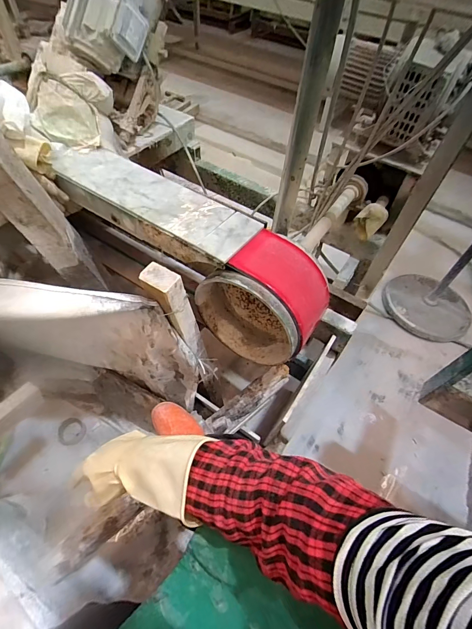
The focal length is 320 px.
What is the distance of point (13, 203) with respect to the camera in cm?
71.5

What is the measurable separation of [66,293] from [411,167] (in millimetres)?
1047

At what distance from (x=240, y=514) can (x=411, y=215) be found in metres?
0.895

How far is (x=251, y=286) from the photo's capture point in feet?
2.082

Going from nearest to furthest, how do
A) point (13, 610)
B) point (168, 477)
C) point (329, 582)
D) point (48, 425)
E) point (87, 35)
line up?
point (329, 582), point (168, 477), point (13, 610), point (87, 35), point (48, 425)

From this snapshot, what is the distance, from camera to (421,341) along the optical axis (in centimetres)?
146.3

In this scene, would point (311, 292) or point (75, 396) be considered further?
point (75, 396)

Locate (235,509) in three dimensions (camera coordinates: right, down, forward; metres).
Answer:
(-0.001, 0.191, 0.316)

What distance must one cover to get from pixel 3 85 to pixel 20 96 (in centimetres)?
7.7

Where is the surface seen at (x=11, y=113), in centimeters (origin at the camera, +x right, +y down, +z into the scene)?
(-48.7, -43.6, 70.1)

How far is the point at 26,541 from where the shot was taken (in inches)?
32.69

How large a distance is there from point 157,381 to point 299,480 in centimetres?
67.3

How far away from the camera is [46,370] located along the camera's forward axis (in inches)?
45.63

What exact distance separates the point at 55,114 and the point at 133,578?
1299mm

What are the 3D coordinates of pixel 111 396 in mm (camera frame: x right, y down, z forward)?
(-445, 293, 1153)

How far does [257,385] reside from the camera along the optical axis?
0.905m

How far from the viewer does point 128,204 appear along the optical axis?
0.727m

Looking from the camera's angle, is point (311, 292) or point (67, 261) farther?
point (67, 261)

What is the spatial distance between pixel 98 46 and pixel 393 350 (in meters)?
1.486

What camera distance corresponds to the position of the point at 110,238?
1.072 meters

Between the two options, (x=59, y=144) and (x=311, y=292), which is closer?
(x=311, y=292)

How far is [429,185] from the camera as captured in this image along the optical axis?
2.693 feet

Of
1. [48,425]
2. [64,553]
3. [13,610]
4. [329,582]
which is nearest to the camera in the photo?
[329,582]
